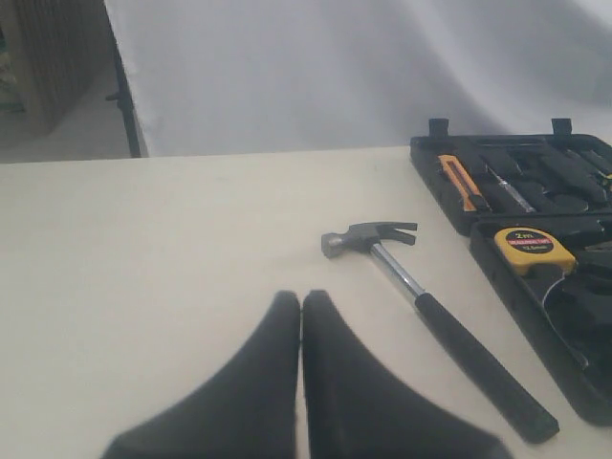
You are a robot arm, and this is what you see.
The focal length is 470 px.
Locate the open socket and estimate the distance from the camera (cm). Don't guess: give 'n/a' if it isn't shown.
n/a

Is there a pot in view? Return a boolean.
False

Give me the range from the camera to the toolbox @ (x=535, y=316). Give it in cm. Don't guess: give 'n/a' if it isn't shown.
Approx. 36 centimeters

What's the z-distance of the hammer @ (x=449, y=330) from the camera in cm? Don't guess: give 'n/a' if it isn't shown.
Approx. 36 centimeters

